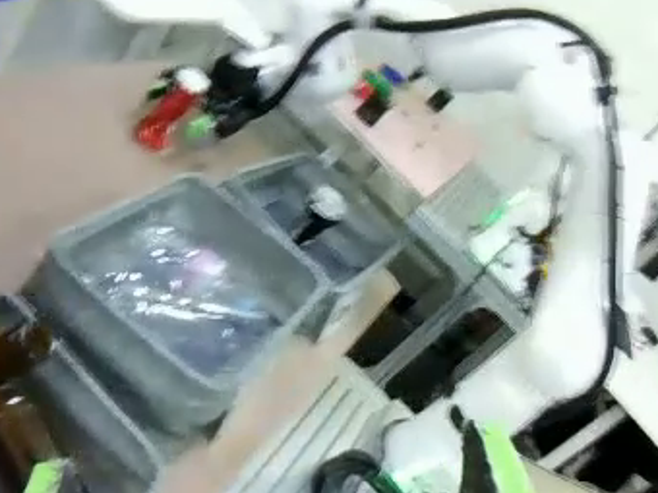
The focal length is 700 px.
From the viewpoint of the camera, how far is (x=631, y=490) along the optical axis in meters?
2.327

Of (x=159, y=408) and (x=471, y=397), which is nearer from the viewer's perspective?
(x=159, y=408)

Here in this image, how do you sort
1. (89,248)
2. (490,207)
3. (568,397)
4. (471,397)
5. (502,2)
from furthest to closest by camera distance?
(502,2) > (490,207) > (471,397) > (568,397) > (89,248)

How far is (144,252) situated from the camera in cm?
79.3

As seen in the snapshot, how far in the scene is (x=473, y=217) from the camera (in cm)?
233.5

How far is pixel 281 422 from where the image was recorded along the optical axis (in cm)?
78.3

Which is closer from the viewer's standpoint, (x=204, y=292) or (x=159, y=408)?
(x=159, y=408)

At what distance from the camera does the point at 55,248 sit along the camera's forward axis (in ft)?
1.949

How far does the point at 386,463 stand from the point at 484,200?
1676 millimetres

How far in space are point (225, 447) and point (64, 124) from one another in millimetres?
491

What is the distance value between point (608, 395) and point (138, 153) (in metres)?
1.740

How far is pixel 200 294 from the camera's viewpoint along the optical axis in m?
0.775

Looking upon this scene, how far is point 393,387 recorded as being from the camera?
7.654 ft

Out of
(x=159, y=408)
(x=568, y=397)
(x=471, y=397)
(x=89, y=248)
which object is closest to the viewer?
(x=159, y=408)

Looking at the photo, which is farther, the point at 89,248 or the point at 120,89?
the point at 120,89

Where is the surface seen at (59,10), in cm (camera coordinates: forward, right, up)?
(159.1, -65.7, 59.7)

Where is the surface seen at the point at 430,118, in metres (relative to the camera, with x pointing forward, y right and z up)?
(2.683, 0.399, 0.494)

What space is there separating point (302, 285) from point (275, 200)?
31.9 cm

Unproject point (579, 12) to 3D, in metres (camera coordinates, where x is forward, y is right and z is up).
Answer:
(3.194, 1.253, 1.145)

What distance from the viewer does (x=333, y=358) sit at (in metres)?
0.937

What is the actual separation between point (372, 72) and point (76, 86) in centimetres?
166.9

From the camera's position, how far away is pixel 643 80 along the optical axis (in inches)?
123.73

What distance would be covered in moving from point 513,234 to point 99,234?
152.7 centimetres
